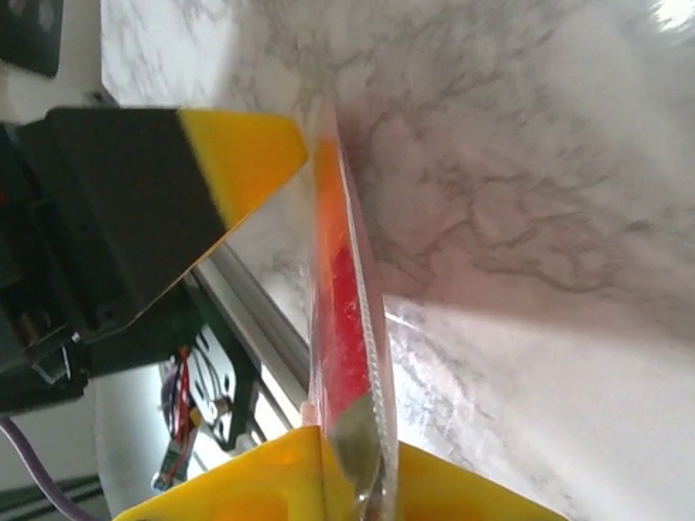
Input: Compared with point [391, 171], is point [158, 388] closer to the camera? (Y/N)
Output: N.
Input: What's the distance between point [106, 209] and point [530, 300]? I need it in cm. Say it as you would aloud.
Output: Eleven centimetres.
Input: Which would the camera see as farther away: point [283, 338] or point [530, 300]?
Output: Point [283, 338].
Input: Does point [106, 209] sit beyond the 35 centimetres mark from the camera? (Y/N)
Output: N.
